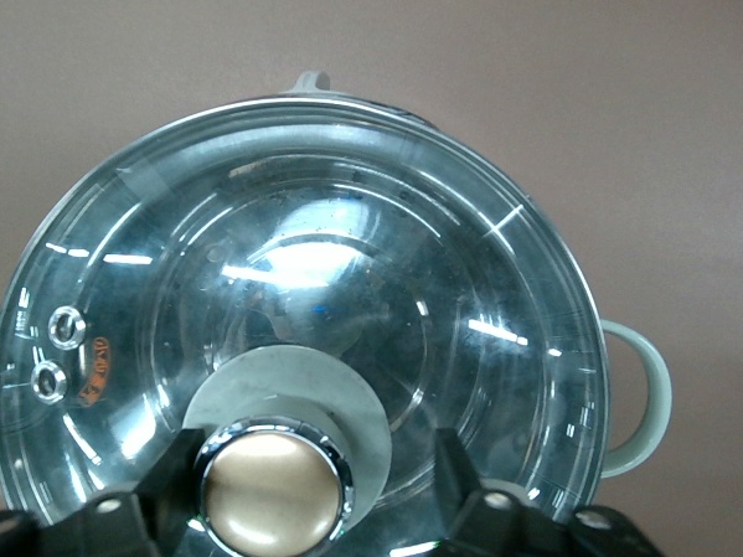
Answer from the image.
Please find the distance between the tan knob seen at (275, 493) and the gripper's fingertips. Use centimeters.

4 cm

